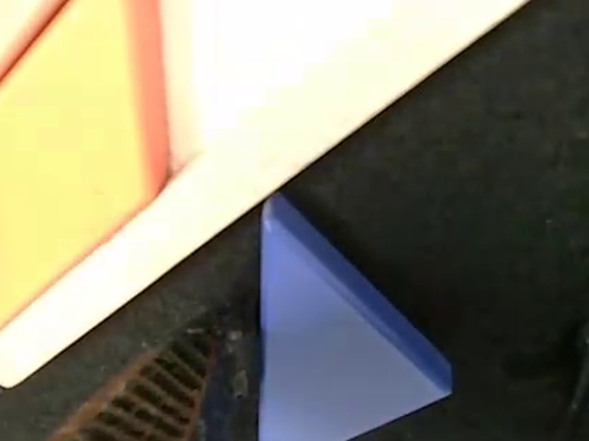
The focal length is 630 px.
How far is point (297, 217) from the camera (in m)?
0.10
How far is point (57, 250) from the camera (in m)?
0.10
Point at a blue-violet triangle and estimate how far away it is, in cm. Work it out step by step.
Position in the image: (324, 350)
Opposite edges: (260, 335), (425, 338)
Size in the image = √((425 - 260)² + (338 - 335)²) = 165 px
Actual size ≈ 2.9 cm
Depth = focal length × actual size / size in the image = 630 × 2.9 / 165 = 11.1 cm
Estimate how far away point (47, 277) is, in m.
0.11
